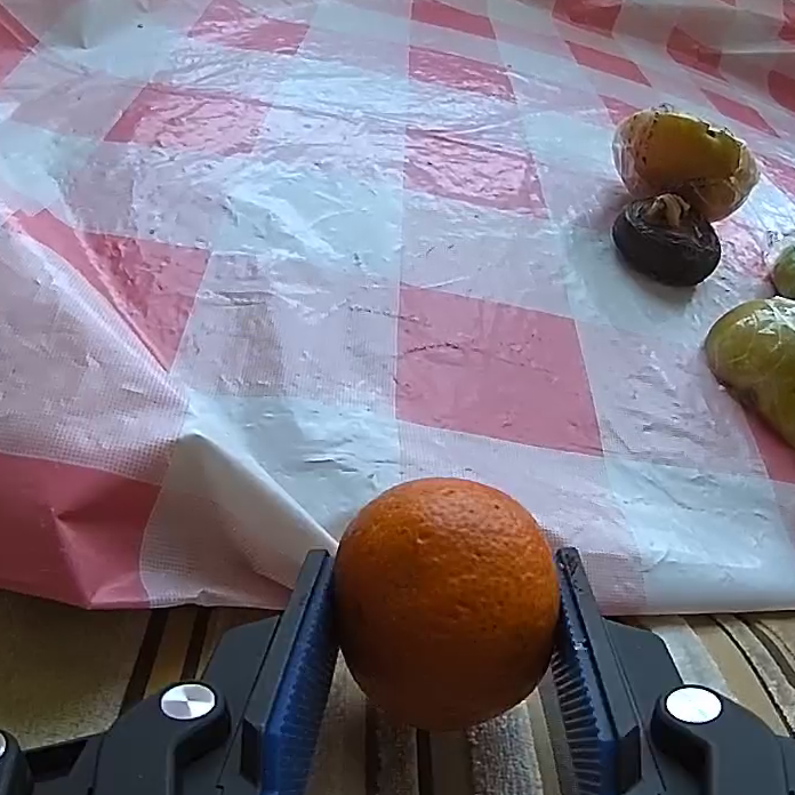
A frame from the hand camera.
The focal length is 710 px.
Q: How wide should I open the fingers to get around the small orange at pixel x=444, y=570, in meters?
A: 0.033
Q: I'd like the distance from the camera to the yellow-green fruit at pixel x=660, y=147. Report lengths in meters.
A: 0.252
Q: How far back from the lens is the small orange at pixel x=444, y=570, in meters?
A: 0.096
